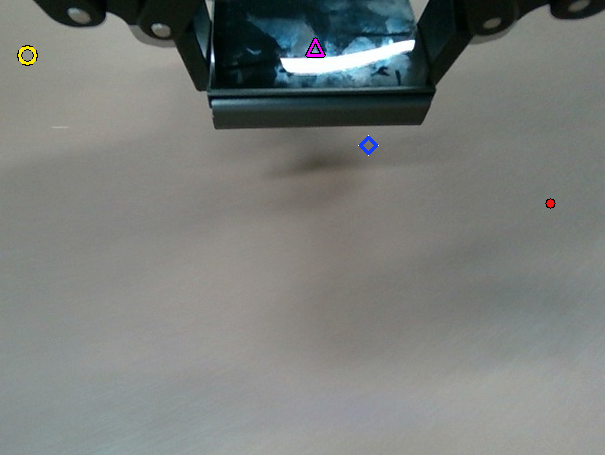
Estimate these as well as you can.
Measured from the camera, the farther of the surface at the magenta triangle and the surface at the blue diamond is the surface at the blue diamond.
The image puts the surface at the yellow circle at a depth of 9 in.
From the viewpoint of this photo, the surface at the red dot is 7 in away.
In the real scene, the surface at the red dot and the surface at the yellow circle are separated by 11 in, point to point.
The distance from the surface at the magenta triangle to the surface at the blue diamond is 3 in.
